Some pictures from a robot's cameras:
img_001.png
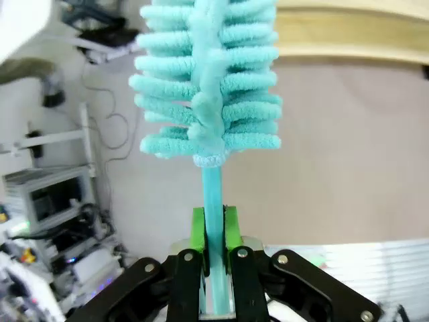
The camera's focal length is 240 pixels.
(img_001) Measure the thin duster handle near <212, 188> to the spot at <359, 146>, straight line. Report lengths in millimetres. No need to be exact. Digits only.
476

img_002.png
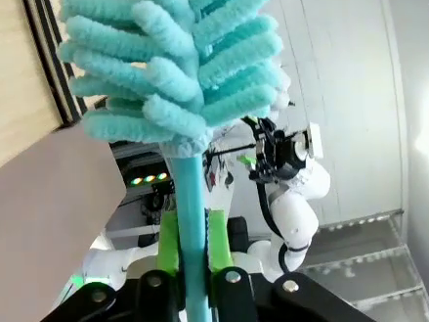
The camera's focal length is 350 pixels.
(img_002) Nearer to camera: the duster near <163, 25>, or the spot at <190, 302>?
duster near <163, 25>

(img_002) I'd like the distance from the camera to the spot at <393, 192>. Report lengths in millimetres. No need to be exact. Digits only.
3865

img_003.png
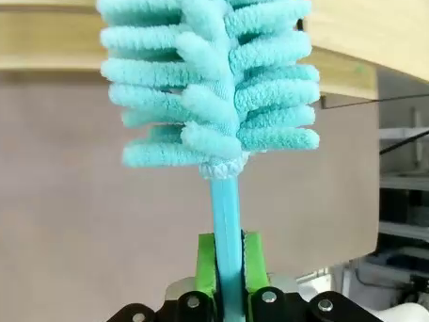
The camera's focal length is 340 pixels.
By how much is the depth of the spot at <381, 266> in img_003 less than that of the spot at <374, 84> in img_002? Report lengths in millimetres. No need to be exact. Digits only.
1421

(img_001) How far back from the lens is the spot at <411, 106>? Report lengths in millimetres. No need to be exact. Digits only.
421

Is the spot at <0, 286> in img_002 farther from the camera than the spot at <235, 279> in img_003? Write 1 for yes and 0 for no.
1

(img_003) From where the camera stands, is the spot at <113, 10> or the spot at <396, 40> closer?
spot at <113, 10>

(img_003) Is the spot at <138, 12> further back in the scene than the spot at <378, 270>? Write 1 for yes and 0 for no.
0

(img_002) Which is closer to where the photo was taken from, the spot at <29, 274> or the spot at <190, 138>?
spot at <190, 138>

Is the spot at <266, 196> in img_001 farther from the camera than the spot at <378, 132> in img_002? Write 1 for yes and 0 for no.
0

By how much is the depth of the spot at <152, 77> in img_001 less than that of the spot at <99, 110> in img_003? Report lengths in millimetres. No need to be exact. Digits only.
443

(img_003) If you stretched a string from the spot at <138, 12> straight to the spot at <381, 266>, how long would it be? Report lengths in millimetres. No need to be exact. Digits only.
2408

